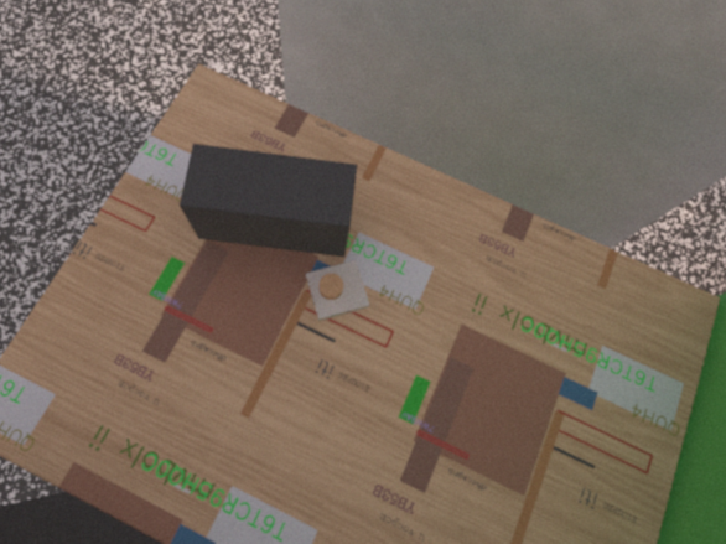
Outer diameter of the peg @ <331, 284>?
3 centimetres
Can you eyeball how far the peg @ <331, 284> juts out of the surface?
2 centimetres
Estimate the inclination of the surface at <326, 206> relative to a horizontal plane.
0°
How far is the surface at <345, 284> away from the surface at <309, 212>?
14 centimetres
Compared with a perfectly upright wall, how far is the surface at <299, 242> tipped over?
0°
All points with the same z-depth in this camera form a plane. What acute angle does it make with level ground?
17°
